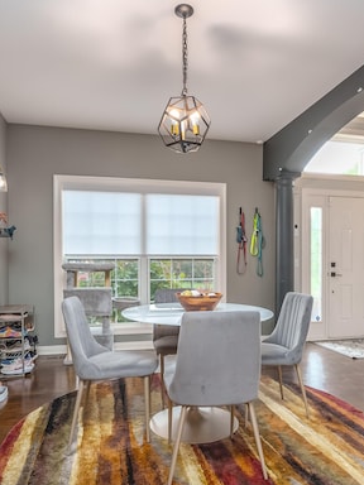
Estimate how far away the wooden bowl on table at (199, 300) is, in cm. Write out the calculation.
Edge pixels: (177, 297), (222, 297)
Physical span ≈ 28.9 cm
Apparent span = 222 - 177 = 45 px
Focal length ≈ 390 px
Distance from the camera = focal length × physical span / apparent span = 390 × 28.9 / 45 = 250.5 cm
